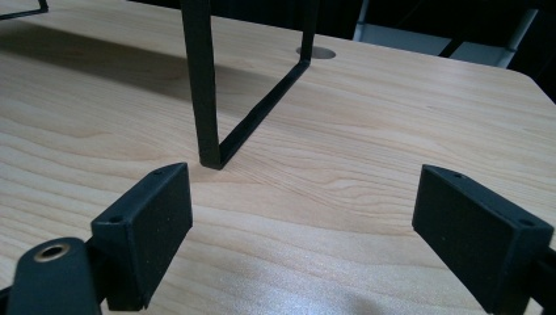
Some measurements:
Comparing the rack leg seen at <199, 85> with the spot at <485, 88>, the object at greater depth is the spot at <485, 88>.
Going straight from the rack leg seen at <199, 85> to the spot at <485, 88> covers 46.3 centimeters.
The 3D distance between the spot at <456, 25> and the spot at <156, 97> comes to 95.2 centimeters.
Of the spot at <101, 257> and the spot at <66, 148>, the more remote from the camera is the spot at <66, 148>.
